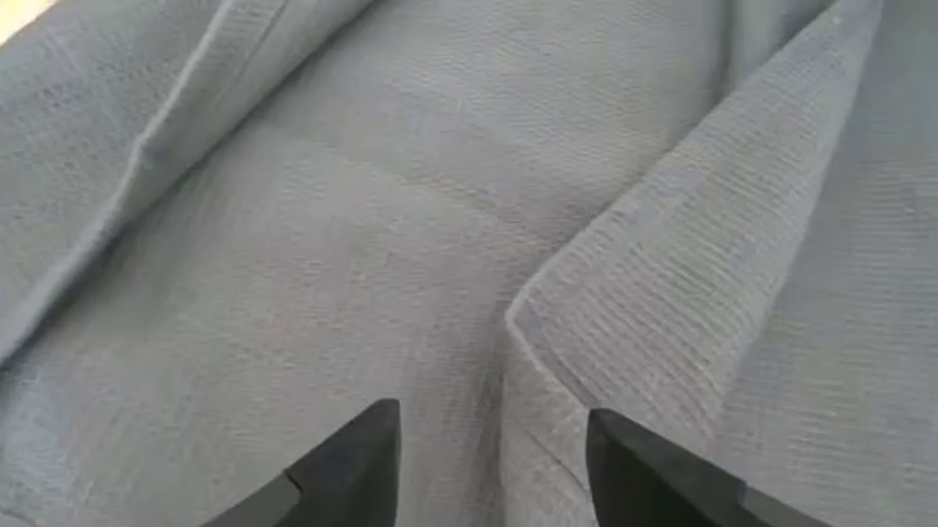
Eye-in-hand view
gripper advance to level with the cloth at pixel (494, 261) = 6.6 cm.
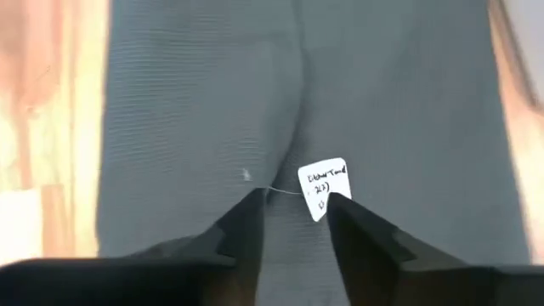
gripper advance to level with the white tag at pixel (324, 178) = 8.8 cm.
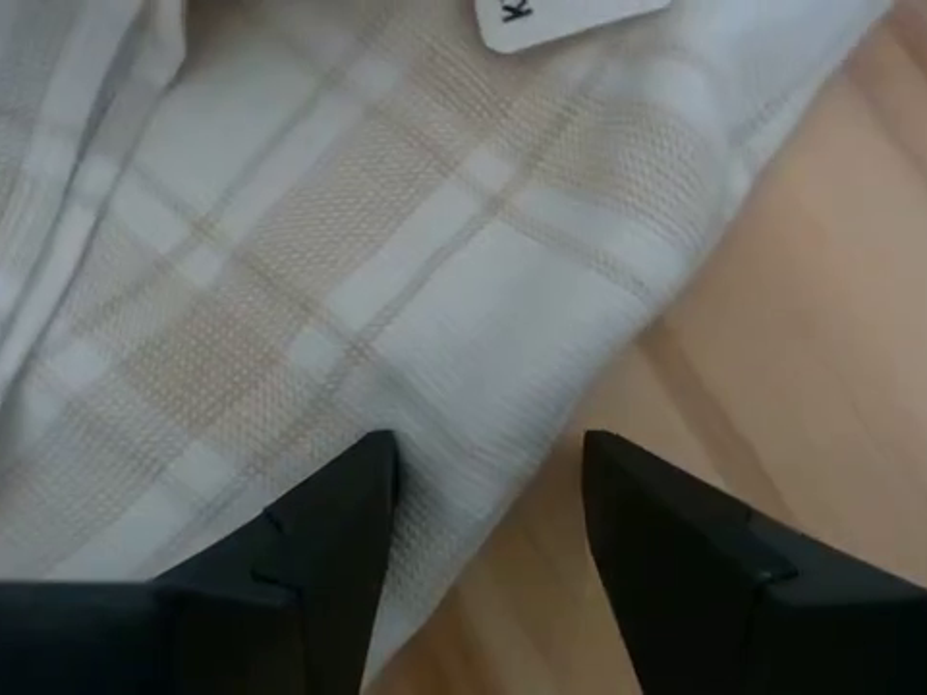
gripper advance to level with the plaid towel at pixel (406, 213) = 2.1 cm.
